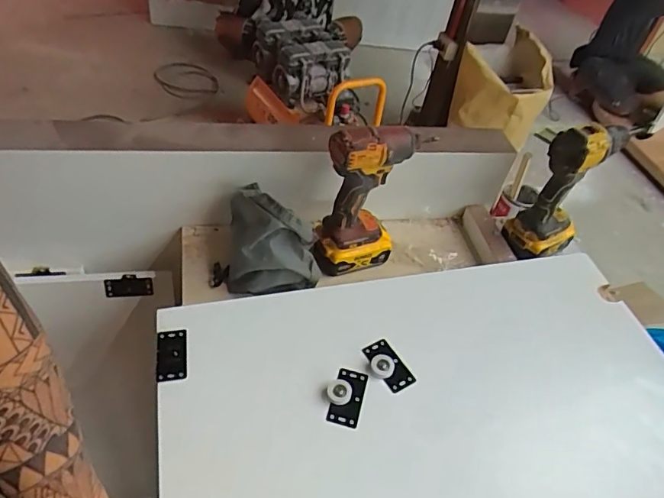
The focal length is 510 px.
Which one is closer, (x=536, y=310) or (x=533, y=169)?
(x=536, y=310)

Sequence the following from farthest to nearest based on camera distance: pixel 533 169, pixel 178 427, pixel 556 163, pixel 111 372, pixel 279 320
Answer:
pixel 533 169
pixel 111 372
pixel 556 163
pixel 279 320
pixel 178 427

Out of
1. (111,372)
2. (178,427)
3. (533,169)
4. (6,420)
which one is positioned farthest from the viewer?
(533,169)

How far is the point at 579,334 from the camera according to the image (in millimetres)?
729

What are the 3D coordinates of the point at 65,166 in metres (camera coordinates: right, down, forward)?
(-0.378, -0.116, 0.719)

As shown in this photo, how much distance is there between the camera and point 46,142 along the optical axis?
0.699 m

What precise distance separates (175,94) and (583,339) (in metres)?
2.506

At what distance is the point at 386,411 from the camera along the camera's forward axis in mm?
628

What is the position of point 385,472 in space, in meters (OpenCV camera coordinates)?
(0.061, 0.254, 0.577)

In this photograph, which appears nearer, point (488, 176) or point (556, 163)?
point (556, 163)

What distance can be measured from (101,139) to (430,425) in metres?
0.588

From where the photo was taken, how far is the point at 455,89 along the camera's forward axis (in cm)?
244.1

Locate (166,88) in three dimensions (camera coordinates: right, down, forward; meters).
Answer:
(-0.887, -0.858, 2.706)

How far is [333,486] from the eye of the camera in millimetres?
563

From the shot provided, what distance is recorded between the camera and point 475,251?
35.28 inches

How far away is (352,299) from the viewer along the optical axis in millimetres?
739

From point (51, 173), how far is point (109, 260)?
7.04 inches

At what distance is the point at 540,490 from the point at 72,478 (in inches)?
18.90

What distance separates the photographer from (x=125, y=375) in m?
0.892

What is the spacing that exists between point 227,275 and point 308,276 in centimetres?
12.7

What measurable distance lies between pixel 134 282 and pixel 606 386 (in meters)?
0.729

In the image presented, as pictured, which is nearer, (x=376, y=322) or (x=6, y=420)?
(x=6, y=420)

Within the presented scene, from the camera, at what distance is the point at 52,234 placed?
78.9 centimetres
